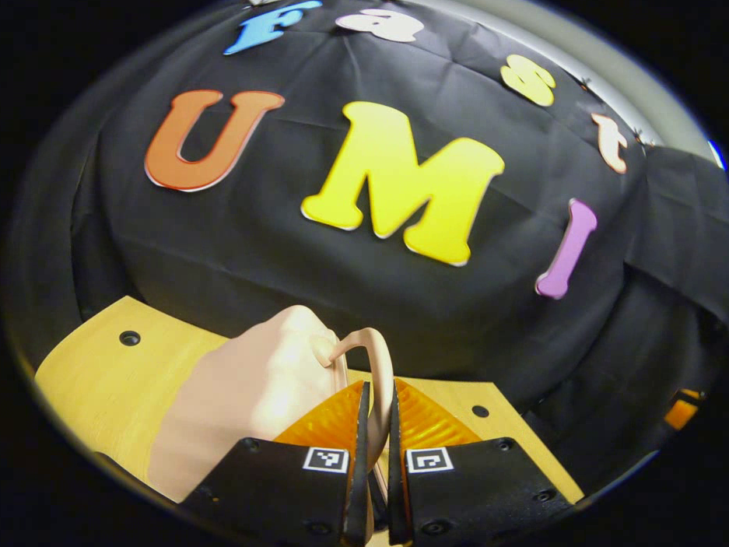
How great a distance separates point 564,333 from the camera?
0.57 m

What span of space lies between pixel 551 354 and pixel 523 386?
159 millimetres

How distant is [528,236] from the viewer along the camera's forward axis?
482 millimetres

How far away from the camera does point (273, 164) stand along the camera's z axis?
404 mm

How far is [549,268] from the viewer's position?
50.9 cm

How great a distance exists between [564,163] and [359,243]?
0.58m

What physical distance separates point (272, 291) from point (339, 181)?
0.905 feet

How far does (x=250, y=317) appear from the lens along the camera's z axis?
0.49 m

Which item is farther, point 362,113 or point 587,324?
point 587,324

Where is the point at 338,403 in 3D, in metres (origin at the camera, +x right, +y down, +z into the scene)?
(-0.014, 0.071, 0.104)

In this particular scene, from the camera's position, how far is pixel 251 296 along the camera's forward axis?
0.48 m

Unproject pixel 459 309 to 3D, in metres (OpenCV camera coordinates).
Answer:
(0.218, 0.094, 0.533)

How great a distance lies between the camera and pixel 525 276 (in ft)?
1.69

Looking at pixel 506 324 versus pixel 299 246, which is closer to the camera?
pixel 299 246

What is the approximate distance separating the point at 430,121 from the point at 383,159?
5.61 inches

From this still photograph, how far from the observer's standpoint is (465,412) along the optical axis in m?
0.45

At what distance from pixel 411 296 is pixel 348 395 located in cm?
41.2

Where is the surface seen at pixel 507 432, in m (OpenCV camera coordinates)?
(0.319, 0.418, 0.382)

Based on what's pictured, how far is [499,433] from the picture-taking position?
38.0cm

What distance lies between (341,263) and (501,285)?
0.37 m

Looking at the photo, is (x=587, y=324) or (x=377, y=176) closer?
(x=377, y=176)
